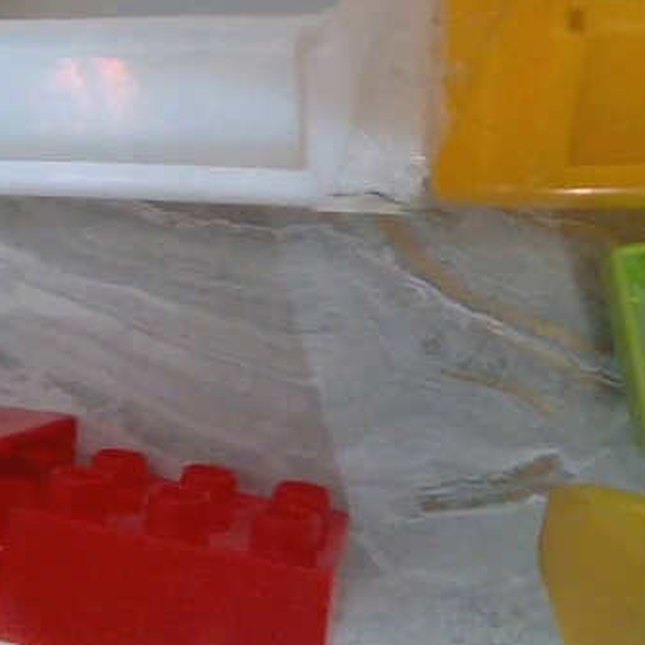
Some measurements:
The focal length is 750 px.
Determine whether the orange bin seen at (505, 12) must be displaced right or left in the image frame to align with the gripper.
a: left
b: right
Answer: a
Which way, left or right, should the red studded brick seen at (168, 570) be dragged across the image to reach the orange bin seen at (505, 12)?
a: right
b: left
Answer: a
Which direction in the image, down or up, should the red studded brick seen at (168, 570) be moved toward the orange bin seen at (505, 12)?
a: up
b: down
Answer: a
